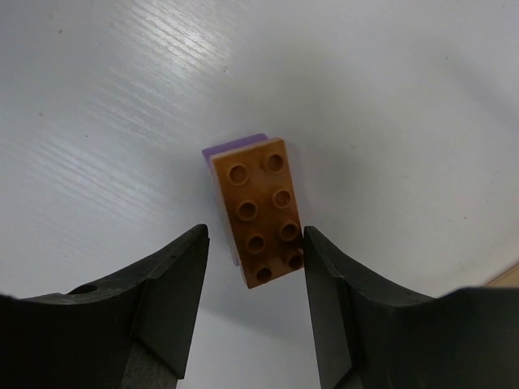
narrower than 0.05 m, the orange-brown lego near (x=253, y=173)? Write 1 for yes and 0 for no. 1
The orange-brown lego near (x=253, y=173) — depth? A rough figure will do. 0.14 m.
